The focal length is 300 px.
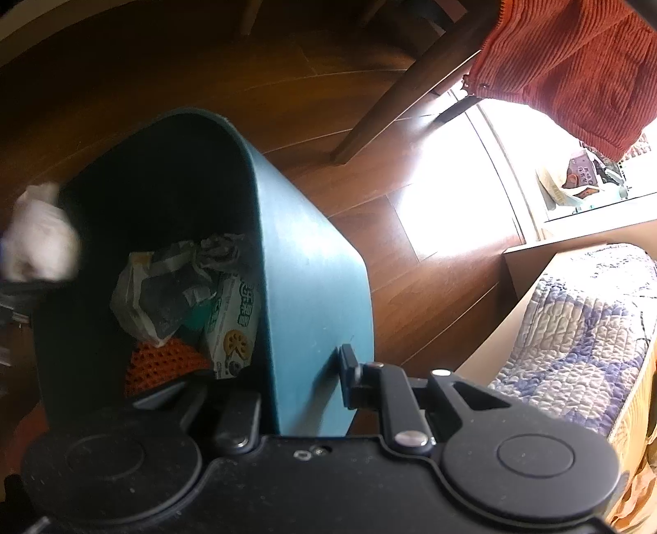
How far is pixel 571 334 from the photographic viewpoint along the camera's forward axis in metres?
0.169

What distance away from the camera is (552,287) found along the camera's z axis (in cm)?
21.0

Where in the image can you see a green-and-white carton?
(234, 325)

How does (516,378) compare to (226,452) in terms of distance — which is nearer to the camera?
(226,452)

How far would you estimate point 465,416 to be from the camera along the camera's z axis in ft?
0.204

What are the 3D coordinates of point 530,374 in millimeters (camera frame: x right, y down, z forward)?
(155, 67, 172)

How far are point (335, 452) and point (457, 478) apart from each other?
0.085ft

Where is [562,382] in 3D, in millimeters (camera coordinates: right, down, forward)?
(162, 66, 142)

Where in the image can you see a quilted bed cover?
(582, 329)

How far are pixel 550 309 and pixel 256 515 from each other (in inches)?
10.23

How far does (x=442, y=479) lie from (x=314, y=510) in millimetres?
25

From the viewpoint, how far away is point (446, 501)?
4.0 cm

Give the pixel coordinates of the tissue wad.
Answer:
(39,238)

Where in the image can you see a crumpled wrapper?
(219, 251)

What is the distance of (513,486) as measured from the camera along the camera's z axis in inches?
1.46

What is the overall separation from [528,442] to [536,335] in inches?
7.74

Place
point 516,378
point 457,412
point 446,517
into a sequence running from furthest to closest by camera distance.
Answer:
1. point 516,378
2. point 457,412
3. point 446,517

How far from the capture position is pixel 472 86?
161mm

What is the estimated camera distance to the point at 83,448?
0.042 metres

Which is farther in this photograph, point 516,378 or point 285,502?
point 516,378

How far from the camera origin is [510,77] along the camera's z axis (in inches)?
5.33

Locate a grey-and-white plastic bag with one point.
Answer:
[160, 296]

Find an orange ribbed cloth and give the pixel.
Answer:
(574, 62)
